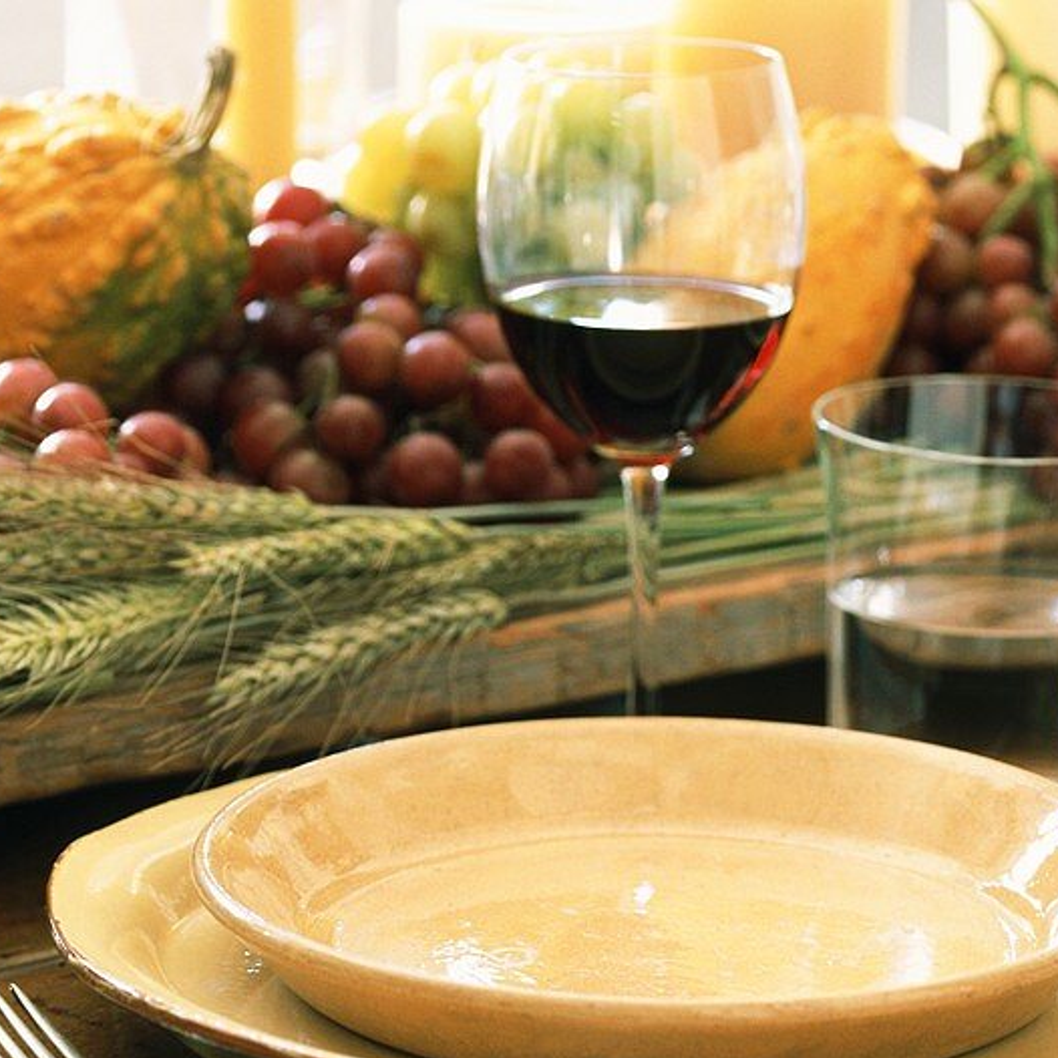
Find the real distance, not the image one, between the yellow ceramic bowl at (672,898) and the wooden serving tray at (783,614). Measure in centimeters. 24.7cm.
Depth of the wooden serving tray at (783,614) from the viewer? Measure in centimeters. 129.6cm.
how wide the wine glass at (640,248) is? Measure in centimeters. 8.1cm.
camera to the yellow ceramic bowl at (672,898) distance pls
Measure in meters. 1.069m.
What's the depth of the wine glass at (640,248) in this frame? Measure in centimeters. 114.3cm.
